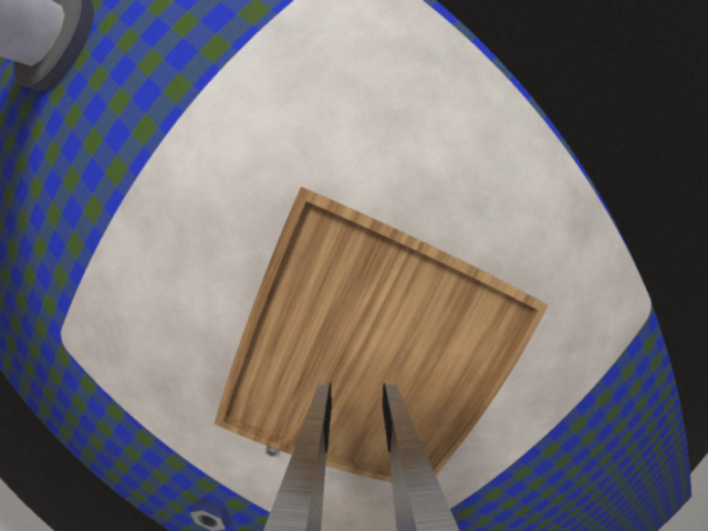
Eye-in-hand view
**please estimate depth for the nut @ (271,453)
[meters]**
Its depth is about 0.221 m.

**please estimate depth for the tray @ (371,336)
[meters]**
Its depth is about 0.202 m.

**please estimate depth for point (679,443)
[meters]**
Its depth is about 0.266 m.

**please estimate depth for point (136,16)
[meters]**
Its depth is about 0.154 m.

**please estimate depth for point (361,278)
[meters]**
Its depth is about 0.194 m.

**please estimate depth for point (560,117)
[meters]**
Its depth is about 1.034 m.

